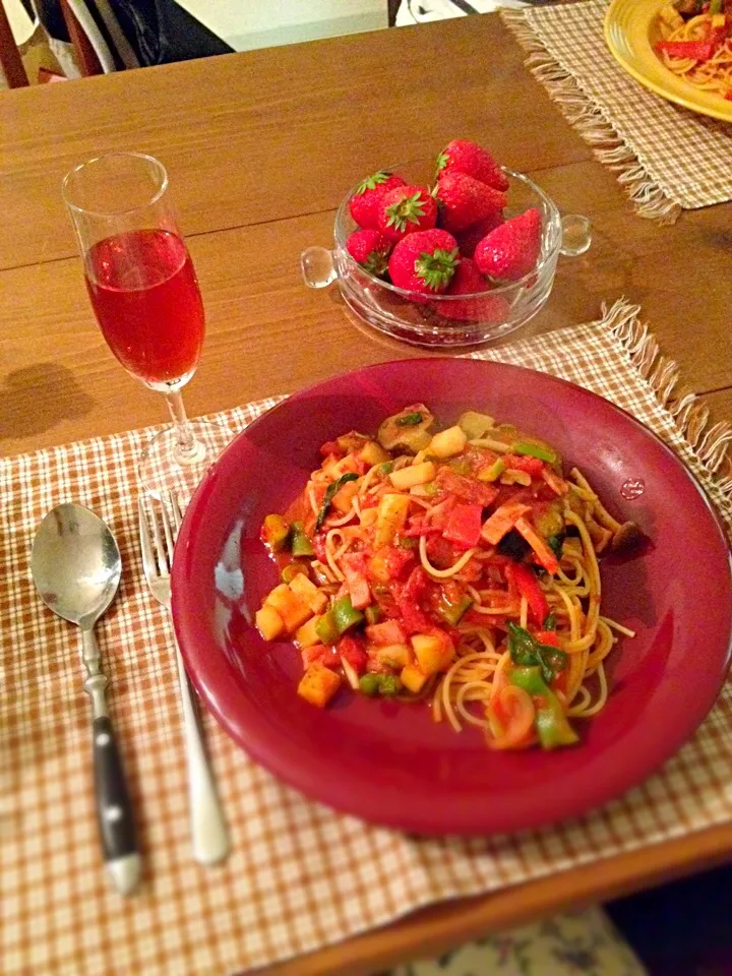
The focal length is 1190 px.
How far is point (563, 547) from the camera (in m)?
0.570
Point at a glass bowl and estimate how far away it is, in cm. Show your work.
Position in the image: (444, 308)
Endpoints: (308, 286), (589, 245)
Span in pixels = √((589 − 308)² + (286 − 245)²) = 284 px
Physical span ≈ 16.7 cm
Depth = focal length × physical span ÷ span in pixels = 1190 × 16.7 ÷ 284 = 70.0 cm
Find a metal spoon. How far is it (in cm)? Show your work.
Position in the image: (82, 603)
Endpoints: (67, 502), (128, 893)
Span in pixels = √((128 − 67)² + (893 − 502)²) = 396 px
Physical span ≈ 19.1 cm
Depth = focal length × physical span ÷ span in pixels = 1190 × 19.1 ÷ 396 = 57.4 cm
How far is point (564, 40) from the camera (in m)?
0.932
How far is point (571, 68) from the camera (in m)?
0.902
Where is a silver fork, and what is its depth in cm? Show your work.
Position in the image: (192, 730)
Endpoints: (146, 498), (214, 861)
Span in pixels = √((214 − 146)² + (861 − 498)²) = 369 px
Physical span ≈ 15.8 cm
Depth = focal length × physical span ÷ span in pixels = 1190 × 15.8 ÷ 369 = 51.0 cm
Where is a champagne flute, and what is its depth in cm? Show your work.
Position in the image: (145, 302)
Endpoints: (109, 156), (191, 491)
Span in pixels = √((191 − 109)² + (491 − 156)²) = 345 px
Physical span ≈ 17.0 cm
Depth = focal length × physical span ÷ span in pixels = 1190 × 17.0 ÷ 345 = 58.6 cm
